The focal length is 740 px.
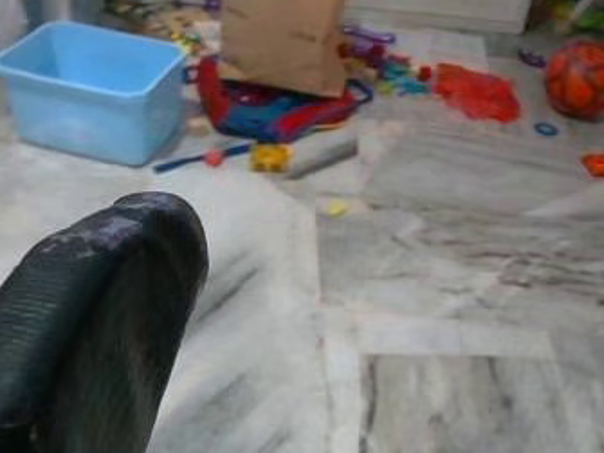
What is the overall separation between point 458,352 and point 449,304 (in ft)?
0.341

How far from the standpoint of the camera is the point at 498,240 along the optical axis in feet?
4.306

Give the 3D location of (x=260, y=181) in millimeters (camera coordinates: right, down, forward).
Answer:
(-75, -85, 1392)

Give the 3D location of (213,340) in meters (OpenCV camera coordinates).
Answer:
(-0.124, 0.162, 1.087)

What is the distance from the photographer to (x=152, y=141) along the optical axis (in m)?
1.387

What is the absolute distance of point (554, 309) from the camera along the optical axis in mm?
1183

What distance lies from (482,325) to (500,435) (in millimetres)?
199

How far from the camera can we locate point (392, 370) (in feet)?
3.492

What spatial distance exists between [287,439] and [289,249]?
363mm

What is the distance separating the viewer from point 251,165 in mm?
1427

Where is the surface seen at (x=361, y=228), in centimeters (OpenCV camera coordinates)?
(10.7, 0.2, 131.0)

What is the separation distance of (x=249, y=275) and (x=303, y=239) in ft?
0.420

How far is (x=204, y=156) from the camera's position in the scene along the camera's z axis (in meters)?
1.435

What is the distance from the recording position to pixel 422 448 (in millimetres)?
970

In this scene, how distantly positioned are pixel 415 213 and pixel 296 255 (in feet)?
0.832

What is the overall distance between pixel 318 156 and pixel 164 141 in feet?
0.971

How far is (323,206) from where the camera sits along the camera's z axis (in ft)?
4.423

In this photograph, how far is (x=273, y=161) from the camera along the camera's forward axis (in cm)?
141.8
